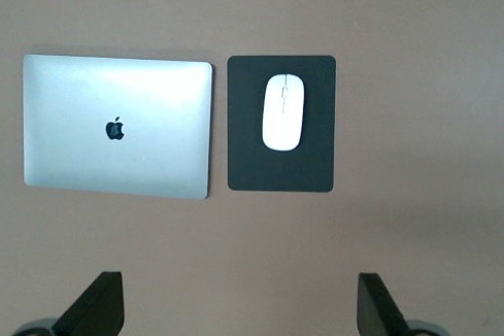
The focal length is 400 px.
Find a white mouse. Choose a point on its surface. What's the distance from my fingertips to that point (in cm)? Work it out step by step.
Where the fingertips would meet: pixel (239, 293), depth ≈ 16.4 cm
White mouse: pixel (283, 99), depth ≈ 59.7 cm
Forward = object depth - fingertip depth = 59.7 - 16.4 = 43.3 cm
Right of the fingertips ≈ 3.8 cm
Down from the fingertips ≈ -12.6 cm
Distance = sqrt(forward^2 + right^2 + down^2) = sqrt(43.3^2 + 3.8^2 + (-12.6)^2) = 45.3 cm
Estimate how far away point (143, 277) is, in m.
0.655
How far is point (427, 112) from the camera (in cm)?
59.9
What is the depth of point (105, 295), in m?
0.135
